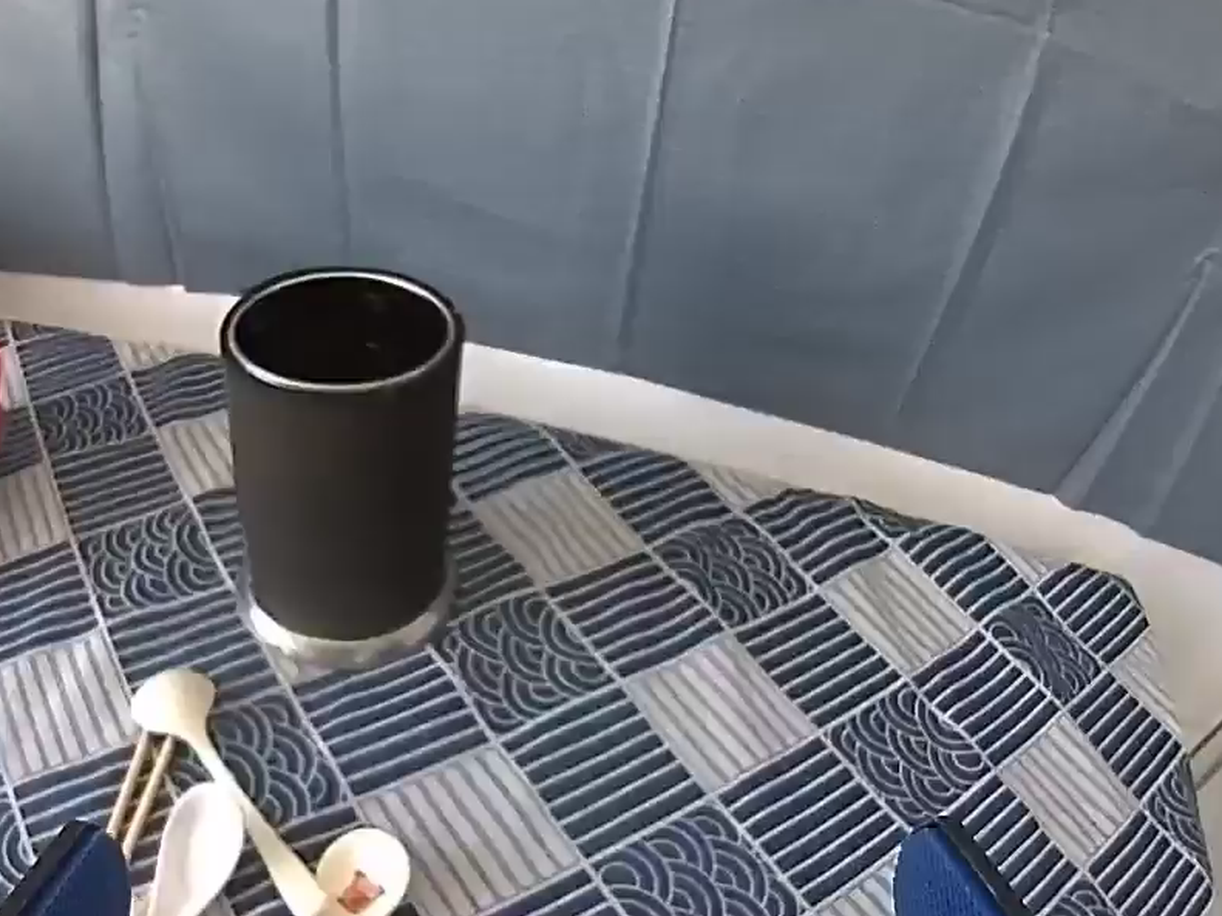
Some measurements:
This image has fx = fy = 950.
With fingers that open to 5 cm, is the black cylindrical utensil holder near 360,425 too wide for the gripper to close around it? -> Yes
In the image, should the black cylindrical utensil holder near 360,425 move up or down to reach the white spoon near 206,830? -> Down
